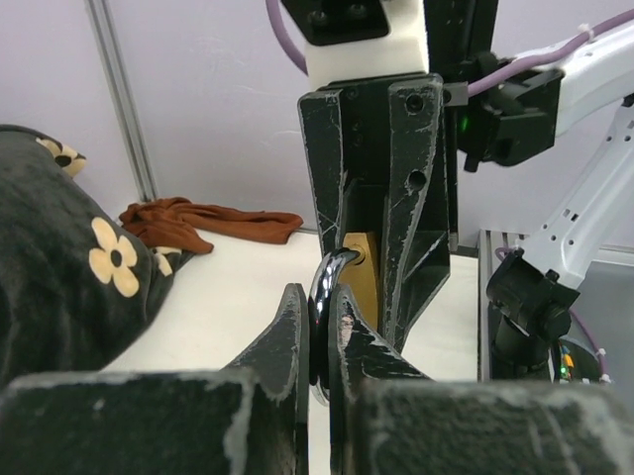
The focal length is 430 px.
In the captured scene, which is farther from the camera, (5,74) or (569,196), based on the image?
(5,74)

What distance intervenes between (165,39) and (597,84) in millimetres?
719

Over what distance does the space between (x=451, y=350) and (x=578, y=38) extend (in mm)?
393

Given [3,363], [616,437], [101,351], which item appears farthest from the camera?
[101,351]

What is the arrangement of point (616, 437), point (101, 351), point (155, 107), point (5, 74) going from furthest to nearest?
point (155, 107) > point (5, 74) > point (101, 351) > point (616, 437)

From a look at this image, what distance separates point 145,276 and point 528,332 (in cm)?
51.4

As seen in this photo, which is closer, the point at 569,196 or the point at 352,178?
the point at 352,178

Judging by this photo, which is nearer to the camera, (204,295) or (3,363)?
(3,363)

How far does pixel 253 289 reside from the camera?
0.683m

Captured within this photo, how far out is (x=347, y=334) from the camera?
9.7cm

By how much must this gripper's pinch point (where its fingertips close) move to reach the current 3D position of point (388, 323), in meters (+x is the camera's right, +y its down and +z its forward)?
(0.027, 0.016, 0.025)

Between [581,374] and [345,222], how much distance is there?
1.615 feet

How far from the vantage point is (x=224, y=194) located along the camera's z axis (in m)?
0.934

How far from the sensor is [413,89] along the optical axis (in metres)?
0.177

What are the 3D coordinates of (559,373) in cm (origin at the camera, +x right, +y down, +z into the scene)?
(30.5, 17.1, 52.6)

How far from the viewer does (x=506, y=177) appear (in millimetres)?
741

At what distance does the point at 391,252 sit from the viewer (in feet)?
0.593

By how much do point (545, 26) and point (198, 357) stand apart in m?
0.660

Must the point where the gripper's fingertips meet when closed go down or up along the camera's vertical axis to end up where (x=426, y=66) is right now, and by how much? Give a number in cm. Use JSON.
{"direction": "up", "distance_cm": 9.9}

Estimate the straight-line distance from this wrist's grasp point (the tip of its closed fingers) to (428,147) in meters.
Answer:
0.079

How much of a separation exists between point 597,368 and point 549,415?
616 millimetres

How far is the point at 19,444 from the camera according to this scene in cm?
3.2

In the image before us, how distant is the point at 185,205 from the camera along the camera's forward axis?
34.26 inches

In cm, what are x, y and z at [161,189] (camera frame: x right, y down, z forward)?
(-35.2, -10.9, 98.0)

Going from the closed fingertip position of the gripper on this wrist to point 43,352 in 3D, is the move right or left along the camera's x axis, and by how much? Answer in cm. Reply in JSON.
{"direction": "left", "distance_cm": 31.0}

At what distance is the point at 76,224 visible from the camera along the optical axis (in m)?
0.545

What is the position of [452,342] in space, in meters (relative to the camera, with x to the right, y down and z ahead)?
(0.185, 0.144, 0.578)
